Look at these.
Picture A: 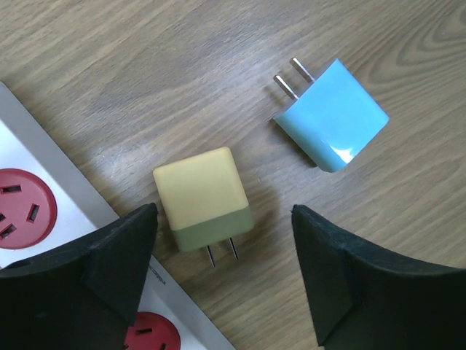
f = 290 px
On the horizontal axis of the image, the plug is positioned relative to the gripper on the right.
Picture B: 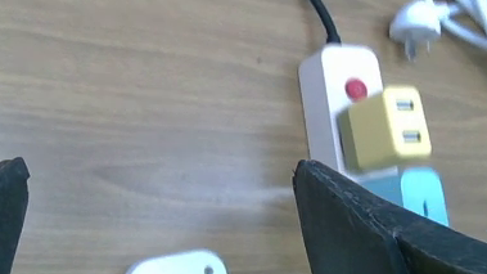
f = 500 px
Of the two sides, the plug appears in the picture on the right.
